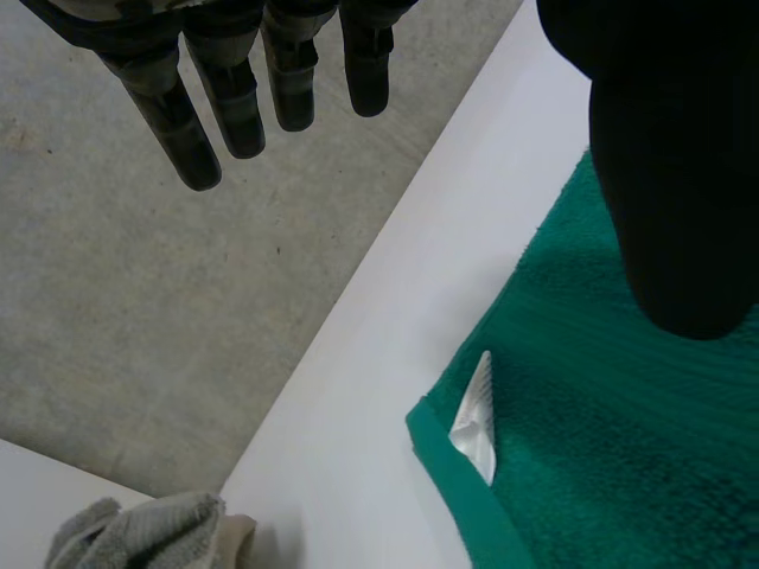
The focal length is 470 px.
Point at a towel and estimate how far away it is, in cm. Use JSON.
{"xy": [174, 532], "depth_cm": 26.5}
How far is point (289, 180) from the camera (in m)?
0.590
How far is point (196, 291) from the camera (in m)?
0.583
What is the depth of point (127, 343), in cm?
57.3
